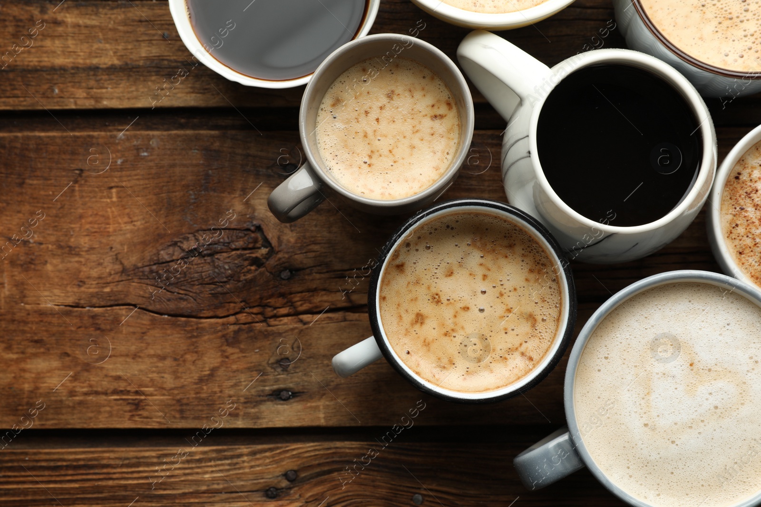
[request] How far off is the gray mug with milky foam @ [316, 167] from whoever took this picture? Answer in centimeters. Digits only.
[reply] 31.2
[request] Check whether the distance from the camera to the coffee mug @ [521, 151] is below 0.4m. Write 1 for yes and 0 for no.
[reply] 1
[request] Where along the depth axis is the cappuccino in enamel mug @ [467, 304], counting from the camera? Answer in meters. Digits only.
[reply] 0.332
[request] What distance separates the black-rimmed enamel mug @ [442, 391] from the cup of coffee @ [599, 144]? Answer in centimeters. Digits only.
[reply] 12.6
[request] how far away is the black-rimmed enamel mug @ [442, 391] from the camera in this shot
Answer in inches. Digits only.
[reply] 12.4
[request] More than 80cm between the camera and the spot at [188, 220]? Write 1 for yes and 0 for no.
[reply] 0
